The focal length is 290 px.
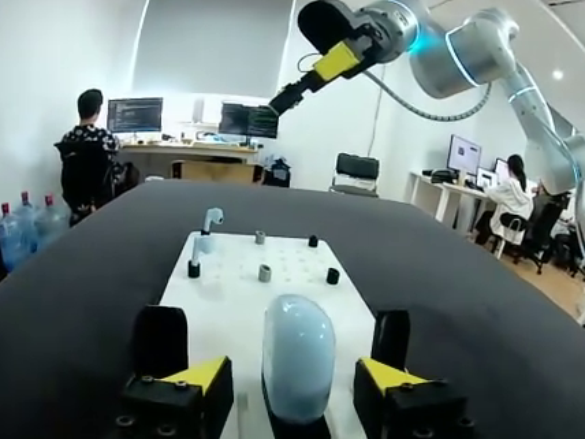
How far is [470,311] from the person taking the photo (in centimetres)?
23.9

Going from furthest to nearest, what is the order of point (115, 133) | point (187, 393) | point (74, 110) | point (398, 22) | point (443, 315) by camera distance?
point (115, 133) → point (74, 110) → point (398, 22) → point (443, 315) → point (187, 393)

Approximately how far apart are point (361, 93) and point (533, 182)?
8.014 feet

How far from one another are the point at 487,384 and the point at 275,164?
248.9 centimetres

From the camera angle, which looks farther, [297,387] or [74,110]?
[74,110]

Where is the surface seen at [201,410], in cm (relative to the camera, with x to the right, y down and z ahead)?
(-2.7, 5.6, 6.8)

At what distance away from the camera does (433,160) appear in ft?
9.018

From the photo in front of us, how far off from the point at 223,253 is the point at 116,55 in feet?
10.484

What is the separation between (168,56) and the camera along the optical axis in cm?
235.6

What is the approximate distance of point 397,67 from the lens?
2.623 metres

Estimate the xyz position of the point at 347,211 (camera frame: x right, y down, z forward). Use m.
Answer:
(0.105, -0.017, 0.542)

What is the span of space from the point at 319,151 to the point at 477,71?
2.537 metres

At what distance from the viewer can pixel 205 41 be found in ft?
7.775

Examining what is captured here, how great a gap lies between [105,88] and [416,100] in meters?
3.203

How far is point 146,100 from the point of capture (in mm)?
2292

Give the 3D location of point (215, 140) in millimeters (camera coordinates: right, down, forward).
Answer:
(-647, -681, 2321)

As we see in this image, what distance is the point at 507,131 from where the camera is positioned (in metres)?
2.791

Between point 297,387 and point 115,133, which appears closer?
point 297,387

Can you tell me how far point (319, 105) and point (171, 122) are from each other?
57.05 inches

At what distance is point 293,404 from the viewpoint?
8.6 cm

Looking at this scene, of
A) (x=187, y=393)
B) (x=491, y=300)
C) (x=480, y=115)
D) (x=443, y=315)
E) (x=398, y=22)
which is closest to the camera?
(x=187, y=393)

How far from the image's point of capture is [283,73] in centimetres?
256.8

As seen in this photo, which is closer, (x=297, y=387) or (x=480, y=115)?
(x=297, y=387)
